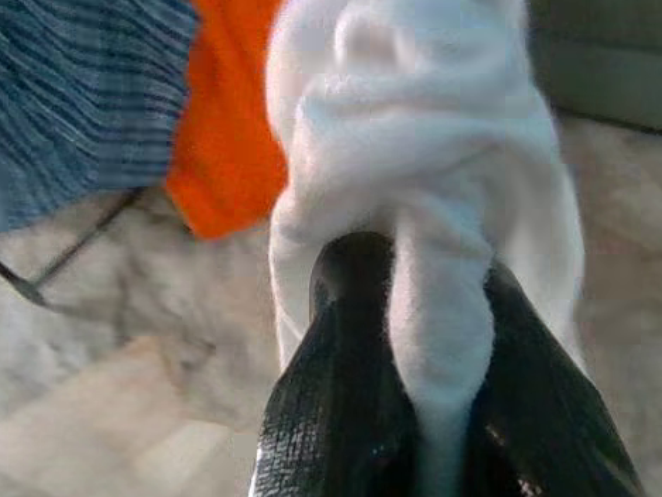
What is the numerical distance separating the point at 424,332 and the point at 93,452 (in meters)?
0.94

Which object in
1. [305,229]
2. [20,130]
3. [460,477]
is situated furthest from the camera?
[20,130]

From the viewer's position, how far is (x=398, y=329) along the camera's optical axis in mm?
61

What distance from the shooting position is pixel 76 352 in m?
0.99

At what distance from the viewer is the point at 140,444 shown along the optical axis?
0.87 metres

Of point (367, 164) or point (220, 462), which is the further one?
point (220, 462)

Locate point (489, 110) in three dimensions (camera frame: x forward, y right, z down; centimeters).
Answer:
(7.2, 2.1, -1.8)

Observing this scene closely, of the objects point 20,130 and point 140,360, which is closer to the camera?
point 20,130

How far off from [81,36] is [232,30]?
0.932 ft

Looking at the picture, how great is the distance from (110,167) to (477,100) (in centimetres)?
66.7

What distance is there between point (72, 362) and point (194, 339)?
21.0 cm

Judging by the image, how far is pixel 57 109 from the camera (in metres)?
0.62

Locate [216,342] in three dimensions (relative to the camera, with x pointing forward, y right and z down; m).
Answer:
(0.940, -0.184, 0.152)

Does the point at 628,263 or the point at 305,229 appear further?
the point at 628,263

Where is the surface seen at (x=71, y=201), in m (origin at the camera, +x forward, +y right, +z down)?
(0.702, -0.311, -0.058)

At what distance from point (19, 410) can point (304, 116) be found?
103.2cm

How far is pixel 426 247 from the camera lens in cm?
6.5

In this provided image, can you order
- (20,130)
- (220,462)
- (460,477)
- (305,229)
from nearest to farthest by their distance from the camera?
(460,477) < (305,229) < (20,130) < (220,462)

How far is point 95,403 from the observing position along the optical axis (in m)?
0.92

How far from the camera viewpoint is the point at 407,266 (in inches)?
2.52

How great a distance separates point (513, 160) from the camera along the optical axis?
0.08m

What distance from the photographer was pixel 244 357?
2.985ft

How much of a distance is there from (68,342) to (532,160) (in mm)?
1056
